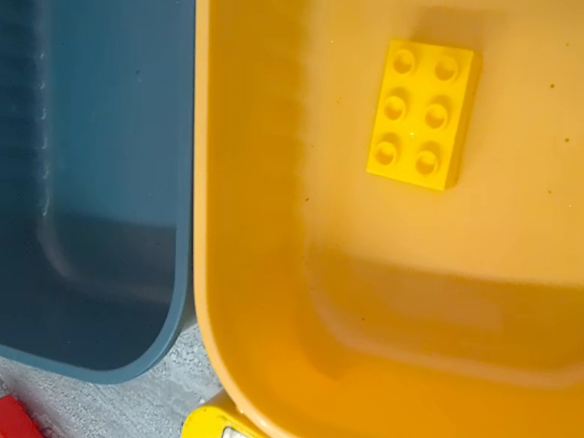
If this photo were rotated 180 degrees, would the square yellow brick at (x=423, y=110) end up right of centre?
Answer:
no
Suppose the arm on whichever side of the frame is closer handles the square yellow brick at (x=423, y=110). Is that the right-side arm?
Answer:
yes
